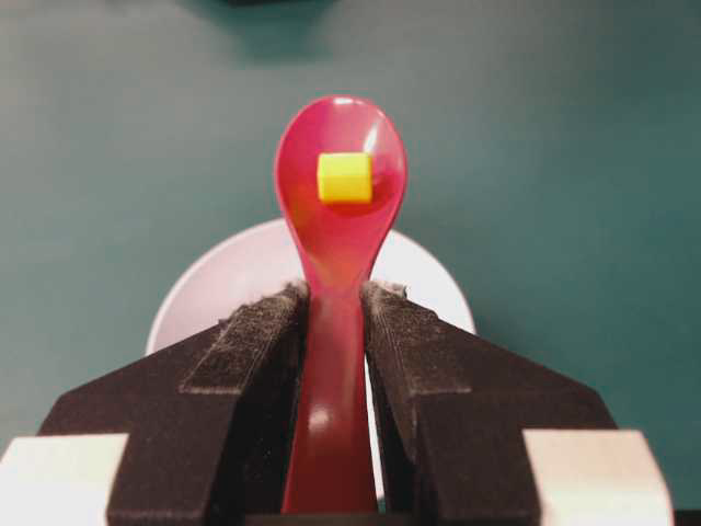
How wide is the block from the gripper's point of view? 0.5 in.
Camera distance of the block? 7.0 in.
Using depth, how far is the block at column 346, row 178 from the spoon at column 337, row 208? 0.3 in.
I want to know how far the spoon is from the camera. 6.9 in.
